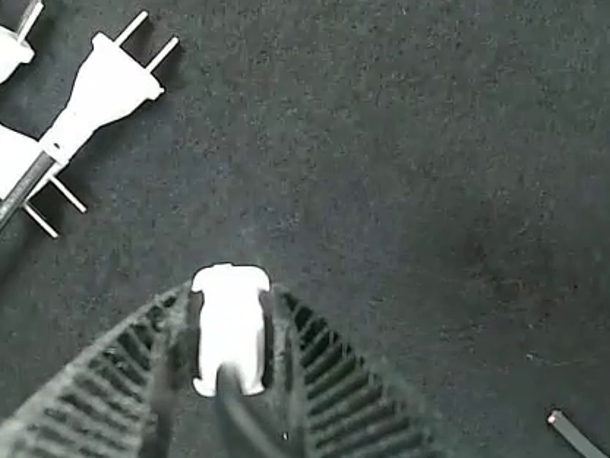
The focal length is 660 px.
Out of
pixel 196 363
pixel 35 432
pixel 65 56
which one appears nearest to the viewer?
pixel 35 432

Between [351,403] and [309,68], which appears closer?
[351,403]

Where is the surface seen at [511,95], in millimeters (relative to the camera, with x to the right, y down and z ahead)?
(65, -42, 214)

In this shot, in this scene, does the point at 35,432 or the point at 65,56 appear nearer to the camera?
the point at 35,432

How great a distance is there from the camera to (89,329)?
21.8 centimetres

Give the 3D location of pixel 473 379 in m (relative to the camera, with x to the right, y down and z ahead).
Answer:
(0.054, 0.049, 0.221)

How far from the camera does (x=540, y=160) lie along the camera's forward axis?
0.707 ft

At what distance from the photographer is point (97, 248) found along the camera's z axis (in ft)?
0.710

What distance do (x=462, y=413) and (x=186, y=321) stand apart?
5.21 inches

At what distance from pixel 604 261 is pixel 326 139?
3.79 inches

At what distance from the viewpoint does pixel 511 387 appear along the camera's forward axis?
221 millimetres

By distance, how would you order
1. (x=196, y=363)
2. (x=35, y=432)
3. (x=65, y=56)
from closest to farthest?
(x=35, y=432)
(x=196, y=363)
(x=65, y=56)

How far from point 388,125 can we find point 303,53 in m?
0.036

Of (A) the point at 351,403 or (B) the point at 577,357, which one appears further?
(B) the point at 577,357

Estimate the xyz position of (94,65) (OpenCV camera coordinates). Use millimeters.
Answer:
(-64, -50, 199)

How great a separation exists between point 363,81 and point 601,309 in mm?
105

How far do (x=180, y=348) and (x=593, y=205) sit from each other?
154 millimetres

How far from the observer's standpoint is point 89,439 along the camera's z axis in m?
0.090

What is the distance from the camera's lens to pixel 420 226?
217mm

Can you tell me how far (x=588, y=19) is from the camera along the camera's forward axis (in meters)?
0.212

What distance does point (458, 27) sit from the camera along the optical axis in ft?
0.694

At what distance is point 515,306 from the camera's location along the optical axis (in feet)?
0.719

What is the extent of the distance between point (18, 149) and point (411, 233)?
4.98 inches
